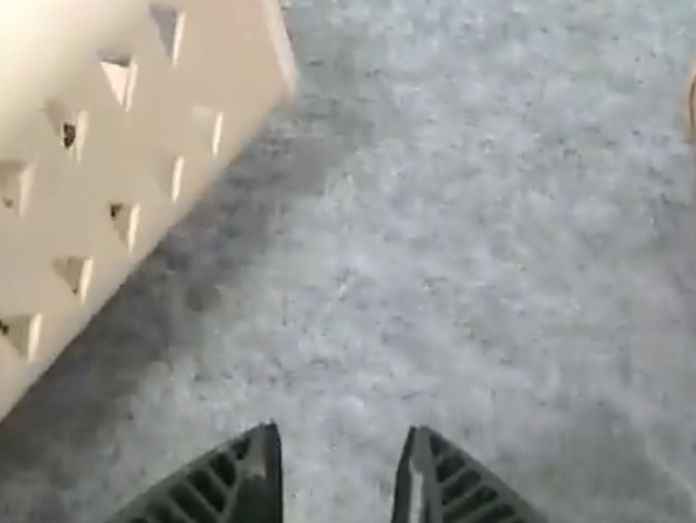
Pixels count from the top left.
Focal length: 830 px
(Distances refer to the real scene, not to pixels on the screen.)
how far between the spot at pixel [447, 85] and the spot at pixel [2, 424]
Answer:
about 0.171 m
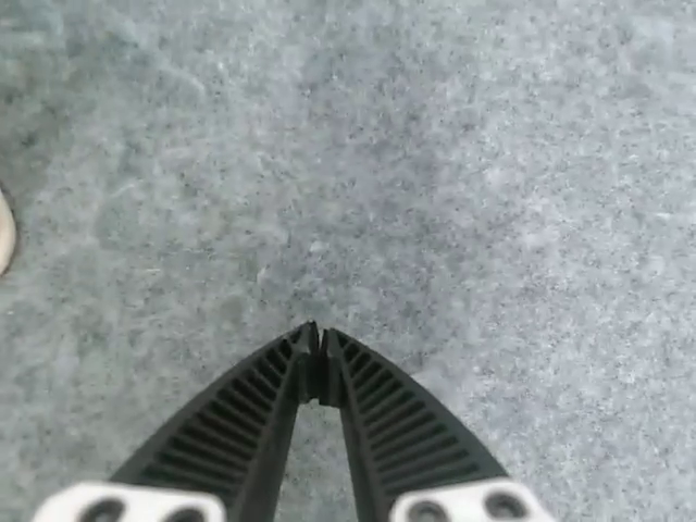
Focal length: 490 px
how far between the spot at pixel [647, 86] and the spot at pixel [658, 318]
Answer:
about 0.083 m
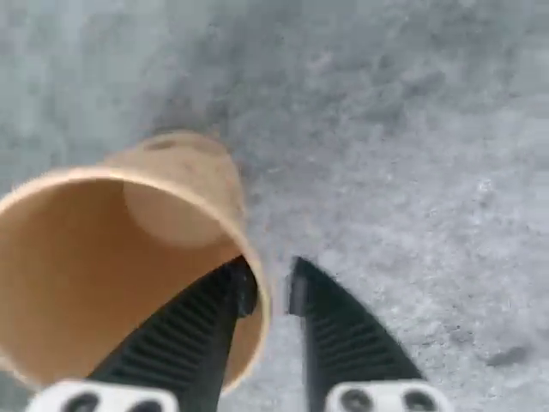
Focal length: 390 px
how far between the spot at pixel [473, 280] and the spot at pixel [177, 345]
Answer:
about 0.166 m
